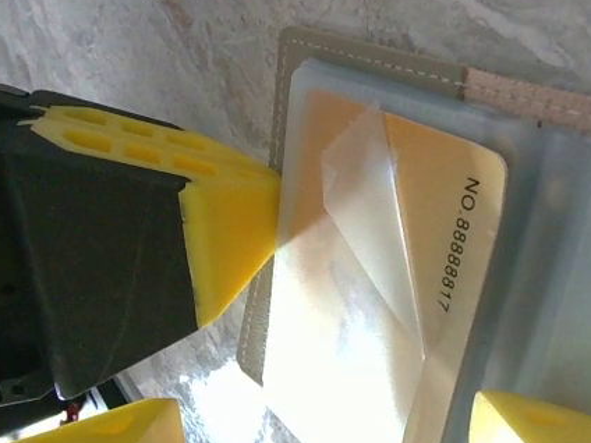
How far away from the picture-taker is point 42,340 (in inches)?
4.71

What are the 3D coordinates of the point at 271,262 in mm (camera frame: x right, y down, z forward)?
(-7, 12, 162)

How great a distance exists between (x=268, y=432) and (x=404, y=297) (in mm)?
105

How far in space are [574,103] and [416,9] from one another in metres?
0.039

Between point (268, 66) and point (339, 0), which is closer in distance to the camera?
point (339, 0)

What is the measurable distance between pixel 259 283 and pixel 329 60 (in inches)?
2.91

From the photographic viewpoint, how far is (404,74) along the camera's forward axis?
10.7 centimetres

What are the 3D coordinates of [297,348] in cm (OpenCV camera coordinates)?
(0.1, 3.2, 13.7)

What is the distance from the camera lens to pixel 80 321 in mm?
117

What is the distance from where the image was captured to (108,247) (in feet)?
0.370

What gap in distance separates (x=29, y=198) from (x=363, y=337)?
72mm

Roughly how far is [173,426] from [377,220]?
52mm

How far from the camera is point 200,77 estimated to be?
0.179m

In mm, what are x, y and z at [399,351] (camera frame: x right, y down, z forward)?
(20, 26, 106)

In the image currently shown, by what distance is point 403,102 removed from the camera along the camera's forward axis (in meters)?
0.098

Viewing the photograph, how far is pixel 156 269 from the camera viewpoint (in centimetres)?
11.8

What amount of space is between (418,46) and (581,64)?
0.110 ft

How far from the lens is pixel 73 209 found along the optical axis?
108 millimetres

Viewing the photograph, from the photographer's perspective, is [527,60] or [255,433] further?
[255,433]

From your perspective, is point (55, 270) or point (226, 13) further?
point (226, 13)

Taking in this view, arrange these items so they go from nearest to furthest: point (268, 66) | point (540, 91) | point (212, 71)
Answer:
1. point (540, 91)
2. point (268, 66)
3. point (212, 71)

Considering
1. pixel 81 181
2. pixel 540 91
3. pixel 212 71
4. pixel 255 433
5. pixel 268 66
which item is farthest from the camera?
pixel 255 433

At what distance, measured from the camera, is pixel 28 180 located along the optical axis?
0.341ft
